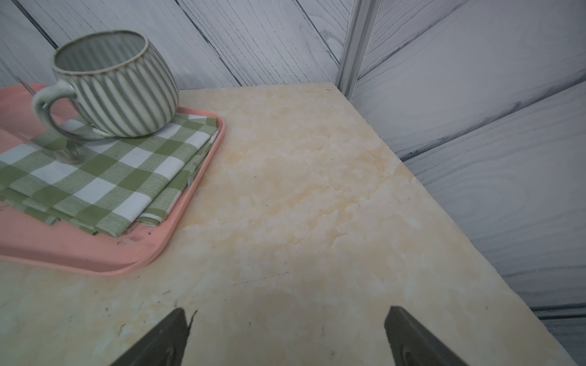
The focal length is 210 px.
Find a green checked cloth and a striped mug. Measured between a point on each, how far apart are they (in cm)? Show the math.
Green checked cloth: pixel (104, 177), depth ≈ 20.1 cm
Striped mug: pixel (117, 82), depth ≈ 20.8 cm
Gap across the image ≈ 9.0 cm
Depth gap = 20.8 − 20.1 = 0.7 cm
Distance = √(gap across the image² + depth gap²) = √(9.0² + 0.7²) = 9.0 cm
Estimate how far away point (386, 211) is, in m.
0.219
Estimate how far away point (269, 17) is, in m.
0.371
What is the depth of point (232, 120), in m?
0.308
